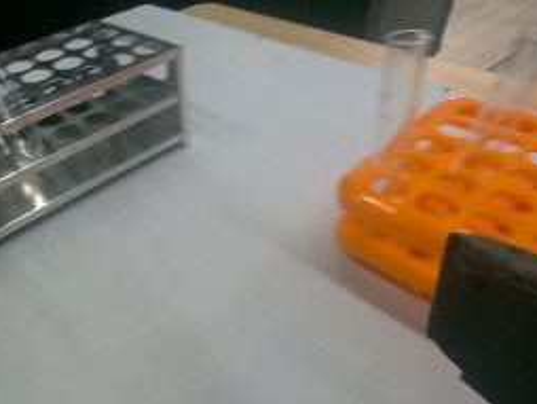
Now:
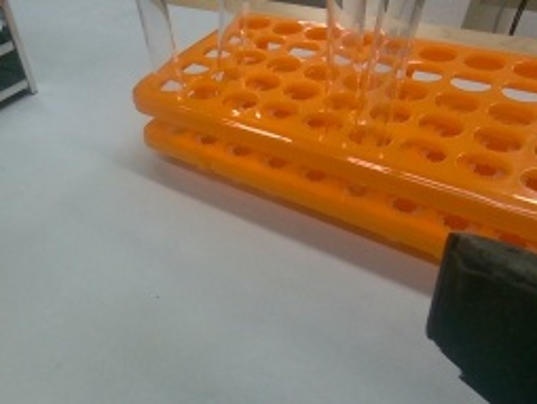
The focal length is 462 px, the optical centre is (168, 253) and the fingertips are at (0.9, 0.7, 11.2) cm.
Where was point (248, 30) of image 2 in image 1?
[457, 116]
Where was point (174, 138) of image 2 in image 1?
[373, 242]
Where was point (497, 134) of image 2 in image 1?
out of view
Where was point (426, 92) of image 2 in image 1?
out of view
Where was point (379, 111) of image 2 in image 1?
out of view
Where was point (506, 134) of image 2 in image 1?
out of view
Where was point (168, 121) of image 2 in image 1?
[363, 220]
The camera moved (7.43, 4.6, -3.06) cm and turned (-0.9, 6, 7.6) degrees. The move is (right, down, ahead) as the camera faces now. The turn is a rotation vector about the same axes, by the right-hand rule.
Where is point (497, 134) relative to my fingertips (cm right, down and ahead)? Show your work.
Match in image 1: out of view, so can't triangulate
Estimated depth: about 19.5 cm
Right of the camera: about 14.1 cm
Down from the camera: about -5.1 cm
From the fingertips = (right, down, depth) - fingertips = (14.1, -5.1, 19.5) - (0.9, 0.7, 11.2) = (13.2, -5.8, 8.3) cm
Is that point where the fingertips would close? no
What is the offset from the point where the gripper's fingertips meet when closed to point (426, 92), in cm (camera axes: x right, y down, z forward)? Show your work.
Match in image 1: out of view, so can't triangulate
Estimated depth: about 22.3 cm
Right of the camera: about 12.6 cm
Down from the camera: about -7.9 cm
From the fingertips = (right, down, depth) - fingertips = (12.6, -7.9, 22.3) - (0.9, 0.7, 11.2) = (11.7, -8.6, 11.1) cm
Is that point where the fingertips would close? no
